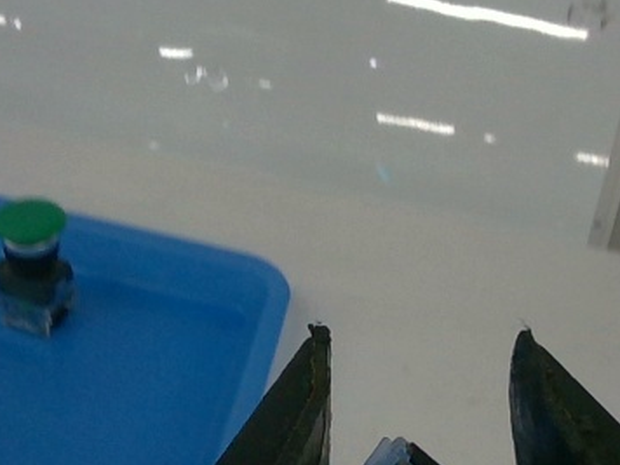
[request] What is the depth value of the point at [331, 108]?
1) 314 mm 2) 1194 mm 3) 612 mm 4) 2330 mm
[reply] 3
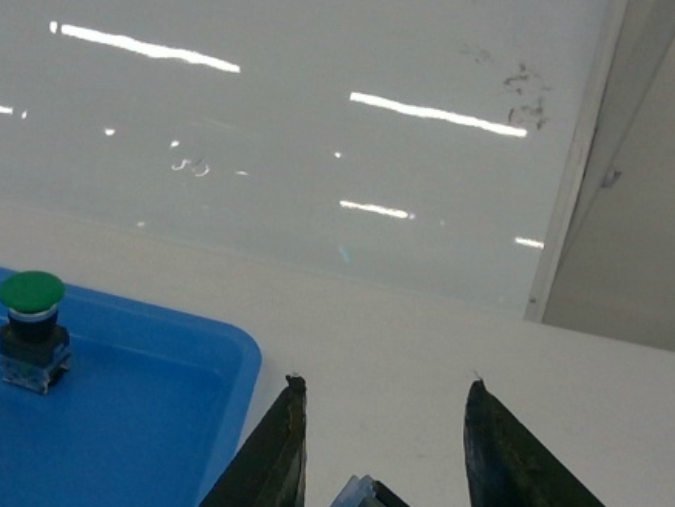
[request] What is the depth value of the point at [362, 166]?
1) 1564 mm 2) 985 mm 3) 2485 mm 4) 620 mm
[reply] 4
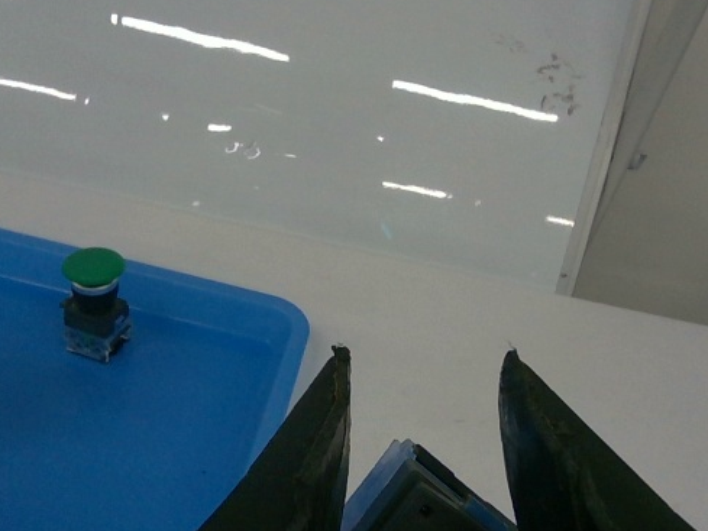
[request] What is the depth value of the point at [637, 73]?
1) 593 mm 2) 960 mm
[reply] 1
